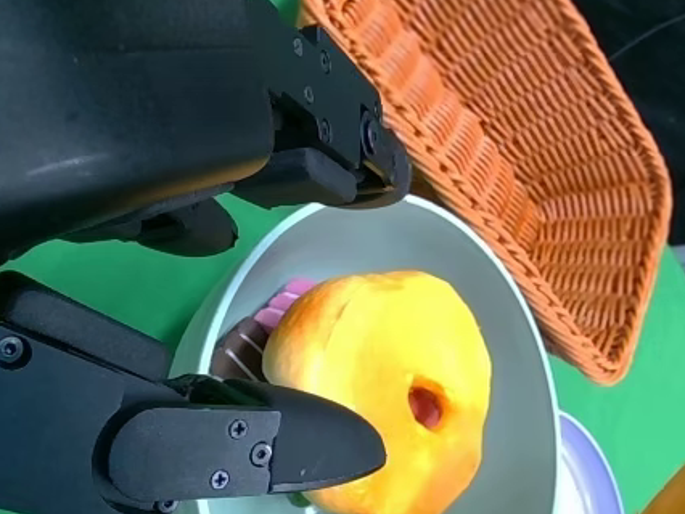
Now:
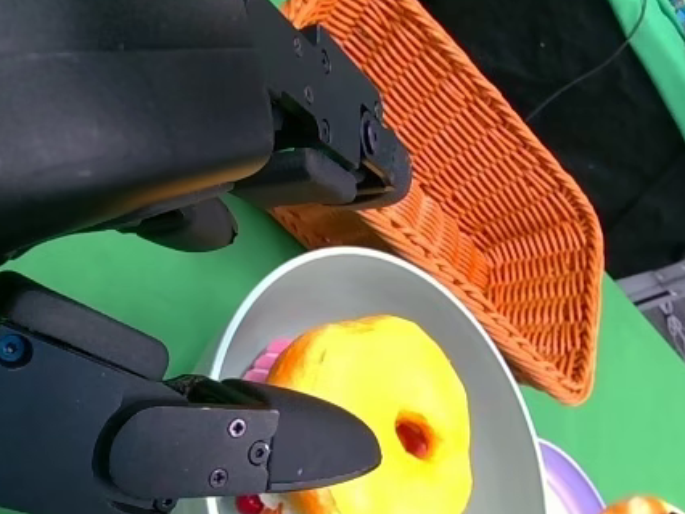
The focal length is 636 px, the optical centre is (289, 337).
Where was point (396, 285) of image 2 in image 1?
[435, 237]
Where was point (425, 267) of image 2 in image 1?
[469, 219]
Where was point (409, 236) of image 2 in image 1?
[457, 183]
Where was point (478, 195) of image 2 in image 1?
[542, 140]
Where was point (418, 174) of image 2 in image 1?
[480, 109]
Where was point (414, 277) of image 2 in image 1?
[455, 230]
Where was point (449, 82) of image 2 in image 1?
[532, 8]
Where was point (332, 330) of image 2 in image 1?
[355, 283]
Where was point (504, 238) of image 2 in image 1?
[562, 192]
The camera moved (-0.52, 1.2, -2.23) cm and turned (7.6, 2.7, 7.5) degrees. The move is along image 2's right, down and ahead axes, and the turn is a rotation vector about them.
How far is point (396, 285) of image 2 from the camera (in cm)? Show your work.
In image 1: (435, 237)
Lens distortion: small
Corrected for the turn = (435, 237) rotated by (-7.6, -2.7, -7.5) degrees = (394, 307)
Shift in y = 307 − 285 = 22 px
Pixels from centre = 307 − 337 = -30 px
Depth = (focal length × move down − pixels from centre × move ahead) ÷ shift = (636 × 1.2 − (-30) × (-2.23)) ÷ 22 = (763.2 − 66.9) ÷ 22 = 696.3 ÷ 22 = 31.6 cm
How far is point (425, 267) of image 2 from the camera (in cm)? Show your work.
In image 1: (469, 219)
Lens distortion: small
Corrected for the turn = (469, 219) rotated by (-7.6, -2.7, -7.5) degrees = (423, 286)
Shift in y = 286 − 267 = 19 px
Pixels from centre = 286 − 337 = -51 px
Depth = (focal length × move down − pixels from centre × move ahead) ÷ shift = (636 × 1.2 − (-51) × (-2.23)) ÷ 19 = (763.2 − 113.73) ÷ 19 = 649.47 ÷ 19 = 34.2 cm
